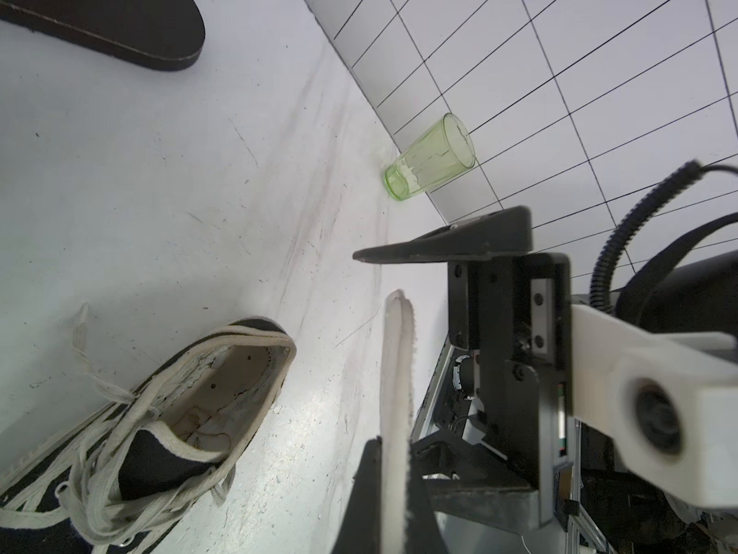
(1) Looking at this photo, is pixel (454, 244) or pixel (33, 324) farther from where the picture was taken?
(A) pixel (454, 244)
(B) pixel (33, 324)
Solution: B
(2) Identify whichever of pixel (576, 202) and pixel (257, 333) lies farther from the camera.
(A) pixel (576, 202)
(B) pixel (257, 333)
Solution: A
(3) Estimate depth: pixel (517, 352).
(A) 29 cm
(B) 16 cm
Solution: B
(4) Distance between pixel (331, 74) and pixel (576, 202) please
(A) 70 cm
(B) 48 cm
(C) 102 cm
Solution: B
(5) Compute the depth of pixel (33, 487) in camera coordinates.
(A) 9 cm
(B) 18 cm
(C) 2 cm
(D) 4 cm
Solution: B
